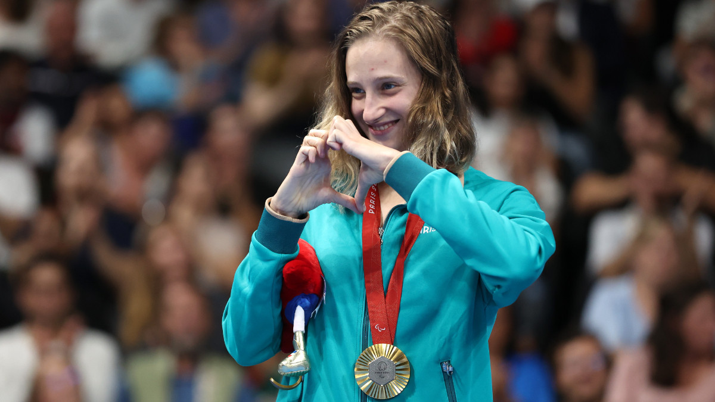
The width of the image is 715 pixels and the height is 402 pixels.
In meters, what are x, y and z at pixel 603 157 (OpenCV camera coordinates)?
(1.72, -0.30, 10.17)

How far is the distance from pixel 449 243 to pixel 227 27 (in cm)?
892

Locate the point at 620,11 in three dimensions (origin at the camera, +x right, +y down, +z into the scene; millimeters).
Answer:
(1978, -1429, 10930)

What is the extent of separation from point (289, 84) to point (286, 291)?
755 cm

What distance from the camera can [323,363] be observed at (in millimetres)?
3625

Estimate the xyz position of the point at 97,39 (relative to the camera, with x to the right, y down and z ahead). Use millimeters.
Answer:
(-2197, -1369, 12281)

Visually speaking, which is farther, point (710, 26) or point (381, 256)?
point (710, 26)

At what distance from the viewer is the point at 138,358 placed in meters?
10.4

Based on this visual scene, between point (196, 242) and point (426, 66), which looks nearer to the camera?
point (426, 66)

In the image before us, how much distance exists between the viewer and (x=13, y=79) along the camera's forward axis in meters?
11.7

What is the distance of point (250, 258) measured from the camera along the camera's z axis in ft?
11.8

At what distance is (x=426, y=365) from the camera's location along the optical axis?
11.4ft

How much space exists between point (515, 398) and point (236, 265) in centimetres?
251

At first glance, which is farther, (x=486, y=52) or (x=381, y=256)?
(x=486, y=52)

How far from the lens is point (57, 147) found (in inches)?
454

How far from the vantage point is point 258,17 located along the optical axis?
38.7 feet

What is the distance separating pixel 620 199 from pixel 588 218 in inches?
9.8

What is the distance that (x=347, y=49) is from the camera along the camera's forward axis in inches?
155

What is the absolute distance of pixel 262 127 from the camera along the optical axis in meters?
11.2

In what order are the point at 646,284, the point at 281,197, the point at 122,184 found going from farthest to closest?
the point at 122,184
the point at 646,284
the point at 281,197

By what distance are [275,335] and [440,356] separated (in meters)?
0.51

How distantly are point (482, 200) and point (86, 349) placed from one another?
7.09 meters

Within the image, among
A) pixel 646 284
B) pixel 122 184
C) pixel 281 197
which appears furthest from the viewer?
pixel 122 184
